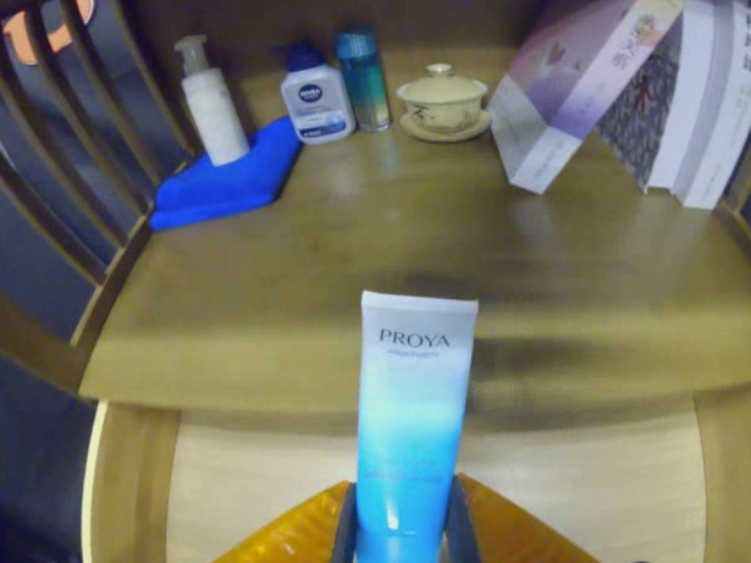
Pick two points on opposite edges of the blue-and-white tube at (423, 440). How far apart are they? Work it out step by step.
Actual size ~ 3.2 cm
Edges: (357, 435), (459, 444)
Size in pixels = sqrt((459 - 357)**2 + (444 - 435)**2) = 102 px
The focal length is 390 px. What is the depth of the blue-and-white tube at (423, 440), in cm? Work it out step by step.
Distance = focal length * actual size / size in pixels = 390 * 3.2 / 102 = 12.2 cm
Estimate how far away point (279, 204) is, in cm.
30.9
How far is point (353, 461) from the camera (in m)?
0.292
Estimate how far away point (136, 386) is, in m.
0.220
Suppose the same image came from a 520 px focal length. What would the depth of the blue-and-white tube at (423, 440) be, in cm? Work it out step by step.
Distance = focal length * actual size / size in pixels = 520 * 3.2 / 102 = 16.3 cm
